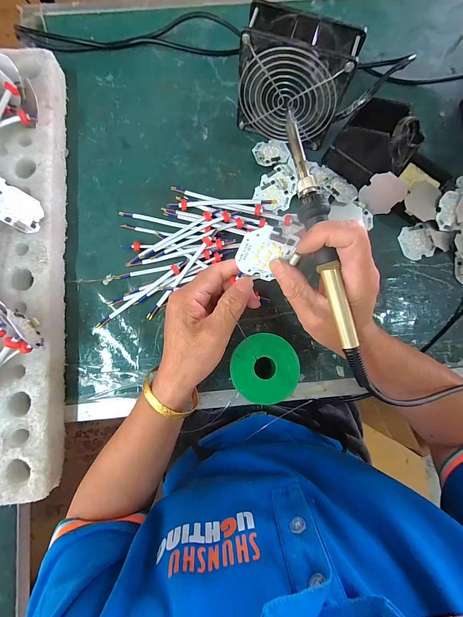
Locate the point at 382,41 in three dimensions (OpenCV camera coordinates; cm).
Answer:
(22.4, -39.7, 39.1)

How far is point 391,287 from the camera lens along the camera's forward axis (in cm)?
34.8

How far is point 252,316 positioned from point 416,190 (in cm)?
25.7

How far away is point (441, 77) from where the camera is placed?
0.381 metres

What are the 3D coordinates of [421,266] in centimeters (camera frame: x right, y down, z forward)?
(25.2, -5.6, 35.0)

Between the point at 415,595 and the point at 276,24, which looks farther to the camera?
the point at 276,24

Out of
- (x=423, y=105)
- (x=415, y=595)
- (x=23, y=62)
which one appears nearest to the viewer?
(x=415, y=595)

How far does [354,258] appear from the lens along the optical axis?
0.578ft

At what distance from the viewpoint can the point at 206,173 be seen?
36.2 centimetres

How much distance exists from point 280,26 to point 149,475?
473 mm

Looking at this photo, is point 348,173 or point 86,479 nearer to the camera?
point 86,479

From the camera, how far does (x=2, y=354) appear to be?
265 millimetres

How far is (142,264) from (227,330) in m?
0.182

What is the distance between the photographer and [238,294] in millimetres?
220

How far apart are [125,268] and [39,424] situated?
0.199 m

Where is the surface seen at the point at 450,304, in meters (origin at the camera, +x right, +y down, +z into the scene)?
(0.282, -0.005, 0.340)

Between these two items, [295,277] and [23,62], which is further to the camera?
[23,62]

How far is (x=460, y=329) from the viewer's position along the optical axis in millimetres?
337

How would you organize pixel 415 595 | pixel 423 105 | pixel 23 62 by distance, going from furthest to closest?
pixel 423 105 → pixel 23 62 → pixel 415 595

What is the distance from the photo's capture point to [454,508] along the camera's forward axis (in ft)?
0.790

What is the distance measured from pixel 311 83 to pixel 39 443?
48.1 centimetres

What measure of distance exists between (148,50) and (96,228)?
0.917 feet

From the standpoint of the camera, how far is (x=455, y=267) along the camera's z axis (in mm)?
346
